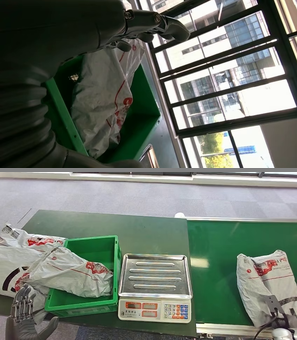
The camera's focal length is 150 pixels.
viewer distance to pixel (122, 98): 0.40 metres
viewer distance to the green box @ (143, 115): 0.59 metres
viewer distance to pixel (219, 102): 2.62 metres
viewer distance to pixel (240, 103): 2.49 metres
viewer distance to pixel (241, 102): 2.49 metres
